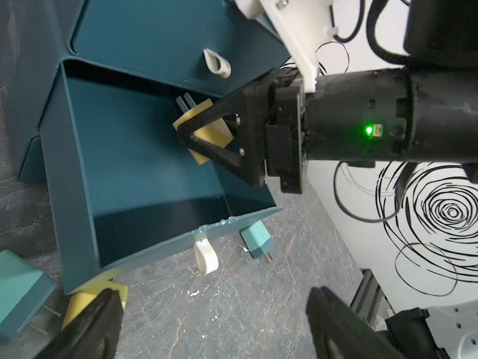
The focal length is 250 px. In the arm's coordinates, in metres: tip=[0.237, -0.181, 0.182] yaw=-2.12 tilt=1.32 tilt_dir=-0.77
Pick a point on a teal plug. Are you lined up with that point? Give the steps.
Teal plug: at (254, 234)
Spot straight below the gripper: (66, 356)
Offset right in the picture: about 0.212 m
Offset up in the picture: about 0.161 m
Picture right, in the arm's axes = (cos(yaw), sin(yaw)) = (cos(-2.12), sin(-2.12)) = (-0.522, -0.853)
Picture up, in the arm's axes = (-sin(yaw), cos(yaw)) = (0.853, -0.522)
Move = offset right * picture right + offset up * picture up = 0.212 * (-0.522, -0.853) + 0.161 * (0.853, -0.522) = (0.027, -0.265) m
Target = tip + move = (0.237, -0.181) + (0.027, -0.265) = (0.264, -0.446) m
Distance to move = sqrt(0.027^2 + (-0.265)^2) = 0.266 m
Lined up (within 0.02 m)? 0.266 >= 0.02, so no
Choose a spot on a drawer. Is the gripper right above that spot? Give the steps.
Drawer: at (154, 16)
Spot straight below the gripper: (66, 356)
Offset right in the picture: about -0.063 m (measured parallel to the ground, though from here the point appears right of the landing spot)
Offset up in the picture: about 0.126 m
Picture right, in the arm's axes = (cos(yaw), sin(yaw)) = (cos(-2.12), sin(-2.12)) = (-0.522, -0.853)
Picture up, in the arm's axes = (-sin(yaw), cos(yaw)) = (0.853, -0.522)
Move = offset right * picture right + offset up * picture up = -0.063 * (-0.522, -0.853) + 0.126 * (0.853, -0.522) = (0.140, -0.012) m
Target = tip + move = (0.237, -0.181) + (0.140, -0.012) = (0.377, -0.193) m
Distance to move = sqrt(0.140^2 + (-0.012)^2) = 0.141 m
Lined up (within 0.02 m)? 0.141 >= 0.02, so no
